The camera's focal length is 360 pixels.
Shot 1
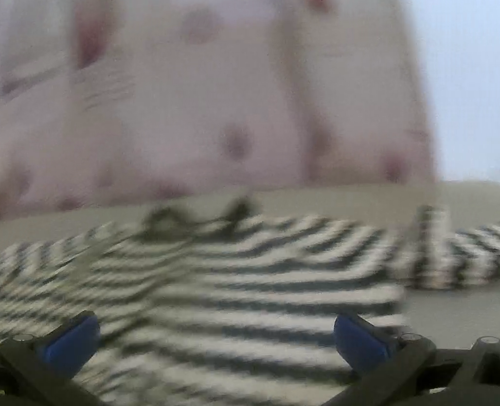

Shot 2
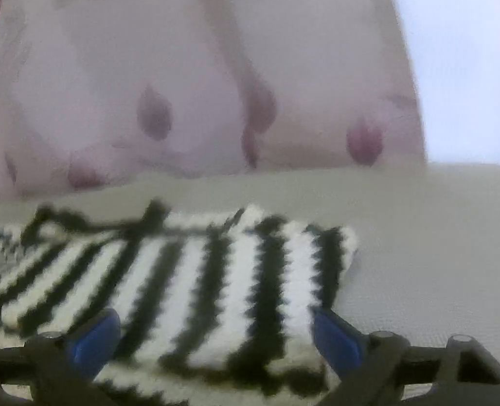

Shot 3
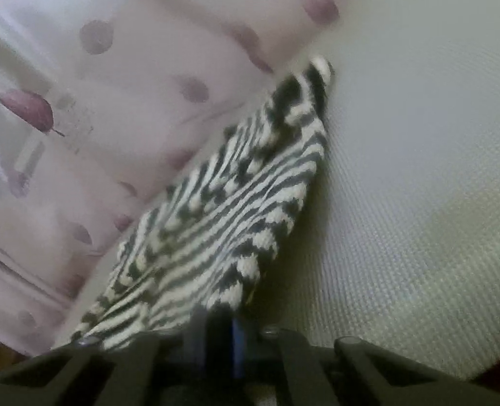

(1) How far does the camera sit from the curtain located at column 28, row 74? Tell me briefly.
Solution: About 63.4cm from the camera.
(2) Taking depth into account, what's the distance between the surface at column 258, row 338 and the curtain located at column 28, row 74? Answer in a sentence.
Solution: It comes to 78.2cm.
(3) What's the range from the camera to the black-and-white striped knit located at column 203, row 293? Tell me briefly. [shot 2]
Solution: Maybe 21.2cm.
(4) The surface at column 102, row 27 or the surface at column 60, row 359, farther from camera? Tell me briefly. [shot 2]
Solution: Looks like the surface at column 102, row 27.
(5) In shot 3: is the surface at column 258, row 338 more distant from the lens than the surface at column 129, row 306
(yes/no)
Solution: No
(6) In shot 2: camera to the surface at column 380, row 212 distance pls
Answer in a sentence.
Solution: It's about 34.7cm away.
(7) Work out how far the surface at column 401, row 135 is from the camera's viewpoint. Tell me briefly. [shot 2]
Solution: Roughly 49.0cm from the viewpoint.
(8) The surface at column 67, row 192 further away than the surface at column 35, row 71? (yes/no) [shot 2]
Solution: Yes
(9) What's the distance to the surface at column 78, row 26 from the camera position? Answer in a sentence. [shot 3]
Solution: I'd say 62.2cm.
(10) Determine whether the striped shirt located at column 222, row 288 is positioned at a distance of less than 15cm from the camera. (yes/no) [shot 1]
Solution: No
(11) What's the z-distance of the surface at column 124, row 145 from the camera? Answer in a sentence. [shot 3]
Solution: It's roughly 76.8cm from the lens.
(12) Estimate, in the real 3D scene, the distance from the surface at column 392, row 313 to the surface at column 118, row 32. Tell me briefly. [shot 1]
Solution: 64.3cm or so.
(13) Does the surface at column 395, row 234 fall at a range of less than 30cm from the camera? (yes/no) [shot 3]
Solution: Yes
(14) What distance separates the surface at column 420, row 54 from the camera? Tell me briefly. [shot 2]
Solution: Looks like 44.8cm.
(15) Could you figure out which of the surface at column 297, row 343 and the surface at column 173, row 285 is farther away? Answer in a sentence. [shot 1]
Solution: The farther one is the surface at column 173, row 285.
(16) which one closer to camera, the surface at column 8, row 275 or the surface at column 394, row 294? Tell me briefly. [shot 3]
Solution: The surface at column 394, row 294, it seems.
